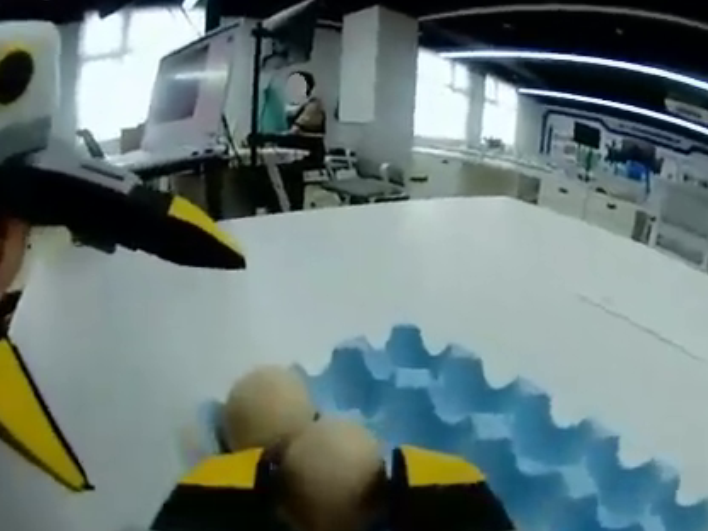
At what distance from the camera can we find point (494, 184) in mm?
3264

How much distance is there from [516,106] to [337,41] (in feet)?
11.202

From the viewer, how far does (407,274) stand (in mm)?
398

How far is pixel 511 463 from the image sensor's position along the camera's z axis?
0.126 meters

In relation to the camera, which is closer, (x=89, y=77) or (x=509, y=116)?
(x=89, y=77)

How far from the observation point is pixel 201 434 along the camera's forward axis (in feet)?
0.545

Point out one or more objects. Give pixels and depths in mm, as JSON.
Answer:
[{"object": "egg", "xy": [331, 479], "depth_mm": 101}]

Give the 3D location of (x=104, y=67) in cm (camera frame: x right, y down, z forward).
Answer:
(-277.8, -233.9, 287.0)

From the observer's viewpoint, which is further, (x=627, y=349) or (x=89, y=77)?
(x=89, y=77)

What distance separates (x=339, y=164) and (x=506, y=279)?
2.960 meters

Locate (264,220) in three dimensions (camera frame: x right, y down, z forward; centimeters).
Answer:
(-14.8, -7.6, 57.8)

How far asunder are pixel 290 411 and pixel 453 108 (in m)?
6.201

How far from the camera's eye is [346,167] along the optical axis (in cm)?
319.5

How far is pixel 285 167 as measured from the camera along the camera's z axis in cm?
225.7

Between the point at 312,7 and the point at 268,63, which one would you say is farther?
the point at 268,63

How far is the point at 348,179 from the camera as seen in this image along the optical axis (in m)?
2.752

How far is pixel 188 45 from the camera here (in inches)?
23.41

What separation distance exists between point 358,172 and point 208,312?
8.926ft
